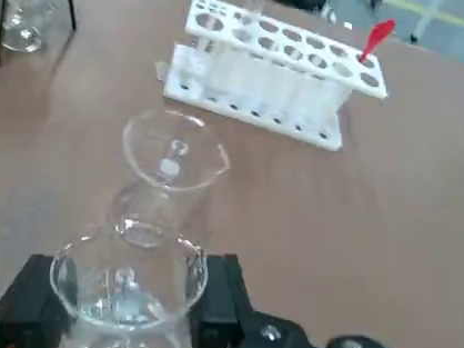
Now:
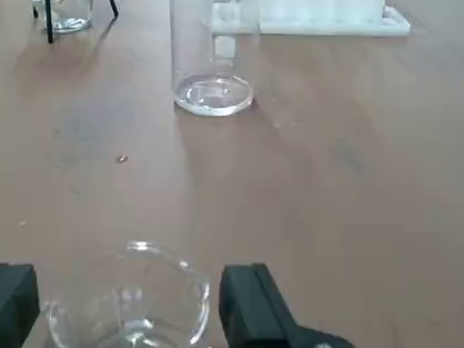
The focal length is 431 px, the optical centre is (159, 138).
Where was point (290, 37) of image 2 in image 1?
[236, 122]
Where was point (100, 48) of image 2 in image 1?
[50, 91]
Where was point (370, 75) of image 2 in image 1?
[288, 205]
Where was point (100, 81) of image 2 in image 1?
[42, 156]
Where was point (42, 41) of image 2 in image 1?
out of view
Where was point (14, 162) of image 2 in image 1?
out of view
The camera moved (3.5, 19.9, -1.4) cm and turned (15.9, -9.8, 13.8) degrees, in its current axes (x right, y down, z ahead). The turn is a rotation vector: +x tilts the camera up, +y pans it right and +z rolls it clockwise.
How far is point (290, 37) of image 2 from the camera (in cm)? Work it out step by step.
In image 1: (236, 122)
Lens distortion: small
Without the rotation = (236, 122) rotated by (-15.9, 9.8, -13.8) degrees = (326, 216)
Parallax in y = 216 - 37 = 179 px
Pixels from centre = 216 - 138 = 78 px
Depth = (focal length * move down - pixels from centre * move ahead) / parallax = (431 * 19.9 - 78 * (-1.4)) / 179 = (8576.9 - (-109.2)) / 179 = 8686.1 / 179 = 48.5 cm
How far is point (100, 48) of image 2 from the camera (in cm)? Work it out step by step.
In image 1: (50, 91)
Lens distortion: small
Without the rotation = (50, 91) rotated by (-15.9, 9.8, -13.8) degrees = (131, 229)
Parallax in y = 229 - 48 = 181 px
Pixels from centre = 229 - 138 = 91 px
Depth = (focal length * move down - pixels from centre * move ahead) / parallax = (431 * 19.9 - 91 * (-1.4)) / 181 = (8576.9 - (-127.4)) / 181 = 8704.3 / 181 = 48.1 cm
